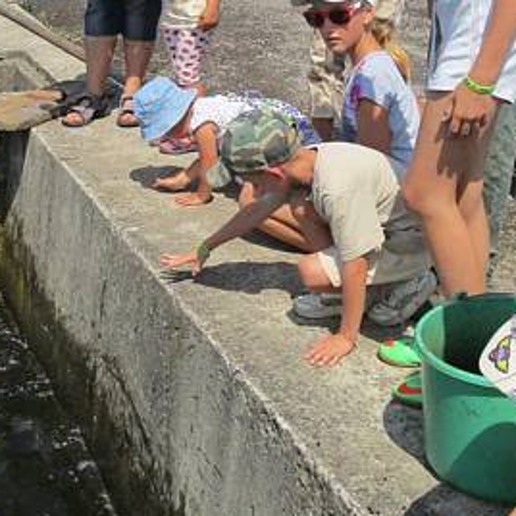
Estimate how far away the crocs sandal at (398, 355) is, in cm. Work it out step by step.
Edge pixels: (375, 353), (419, 353)
True size ≈ 13.1 cm
Size in the image = 419 − 375 = 44 px
Focal length ≈ 1090 px
Depth = focal length × true size / size in the image = 1090 × 13.1 / 44 = 324.5 cm
